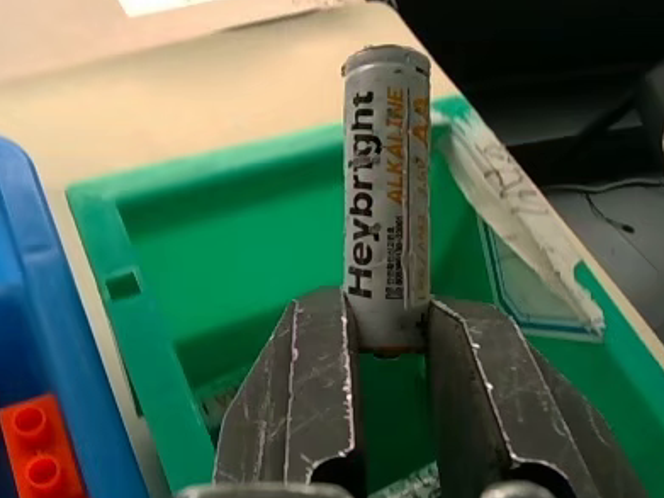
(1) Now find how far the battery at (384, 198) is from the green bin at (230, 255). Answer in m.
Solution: Close to 0.102m.
